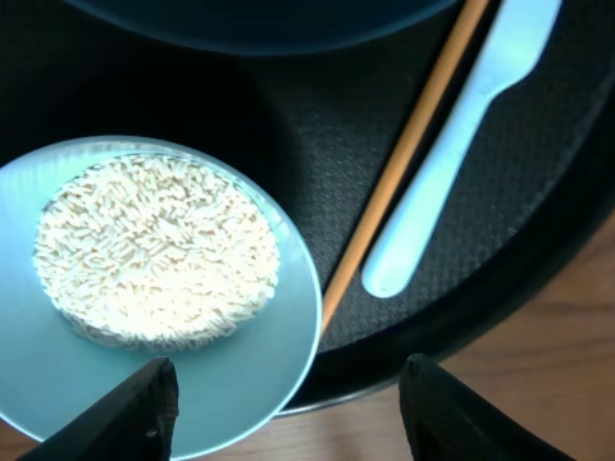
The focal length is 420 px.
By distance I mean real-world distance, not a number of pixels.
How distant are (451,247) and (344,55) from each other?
9.5cm

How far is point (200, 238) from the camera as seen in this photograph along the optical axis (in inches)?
6.09

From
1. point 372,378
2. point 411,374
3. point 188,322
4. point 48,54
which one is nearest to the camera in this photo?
point 411,374

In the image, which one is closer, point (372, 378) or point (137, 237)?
point (137, 237)

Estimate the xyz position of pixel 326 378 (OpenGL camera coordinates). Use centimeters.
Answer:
(0.8, -6.9, -19.5)

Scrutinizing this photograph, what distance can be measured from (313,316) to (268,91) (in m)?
0.09

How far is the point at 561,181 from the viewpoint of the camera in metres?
0.18

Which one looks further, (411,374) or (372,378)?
(372,378)

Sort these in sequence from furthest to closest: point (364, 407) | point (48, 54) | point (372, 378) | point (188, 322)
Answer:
1. point (364, 407)
2. point (372, 378)
3. point (188, 322)
4. point (48, 54)

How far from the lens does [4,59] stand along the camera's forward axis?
14.0 centimetres

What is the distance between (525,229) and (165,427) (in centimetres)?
17.0

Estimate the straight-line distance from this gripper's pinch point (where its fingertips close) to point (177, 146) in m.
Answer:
0.07

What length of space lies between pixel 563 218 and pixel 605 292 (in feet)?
0.21

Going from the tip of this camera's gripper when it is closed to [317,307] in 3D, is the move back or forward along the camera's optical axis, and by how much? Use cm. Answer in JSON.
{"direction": "forward", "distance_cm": 4.3}

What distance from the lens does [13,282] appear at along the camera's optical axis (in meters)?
0.15

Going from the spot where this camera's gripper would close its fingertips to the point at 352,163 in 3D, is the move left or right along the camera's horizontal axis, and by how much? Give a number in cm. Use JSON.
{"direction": "right", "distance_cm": 2.3}

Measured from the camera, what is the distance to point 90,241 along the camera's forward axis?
151 mm

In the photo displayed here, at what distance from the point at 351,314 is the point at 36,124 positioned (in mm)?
151

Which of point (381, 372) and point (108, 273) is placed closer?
point (108, 273)

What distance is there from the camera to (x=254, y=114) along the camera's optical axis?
15.9 centimetres

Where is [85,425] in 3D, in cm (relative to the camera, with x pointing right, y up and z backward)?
(-3.4, -3.0, -6.1)

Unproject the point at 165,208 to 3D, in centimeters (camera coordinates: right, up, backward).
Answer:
(-5.2, 0.8, -15.0)

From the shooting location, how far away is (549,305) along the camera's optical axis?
21.5 centimetres

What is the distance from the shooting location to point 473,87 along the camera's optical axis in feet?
0.52

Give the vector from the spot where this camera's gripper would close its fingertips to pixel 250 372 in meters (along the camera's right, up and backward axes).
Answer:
(-0.017, -0.022, -0.067)

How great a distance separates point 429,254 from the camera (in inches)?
7.46

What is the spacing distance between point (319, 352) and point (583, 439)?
0.598ft
